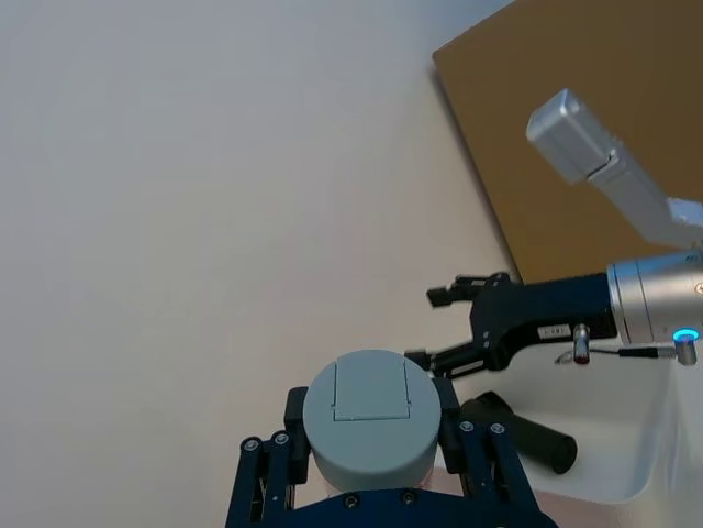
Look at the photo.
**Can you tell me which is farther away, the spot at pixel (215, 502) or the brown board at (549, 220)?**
The brown board at (549, 220).

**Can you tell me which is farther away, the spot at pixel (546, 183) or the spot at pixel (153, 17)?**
The spot at pixel (546, 183).

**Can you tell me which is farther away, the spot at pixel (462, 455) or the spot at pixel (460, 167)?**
The spot at pixel (460, 167).

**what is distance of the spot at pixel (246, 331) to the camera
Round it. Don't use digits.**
Nineteen inches.

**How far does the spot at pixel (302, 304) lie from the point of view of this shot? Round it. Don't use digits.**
Twenty-one inches.

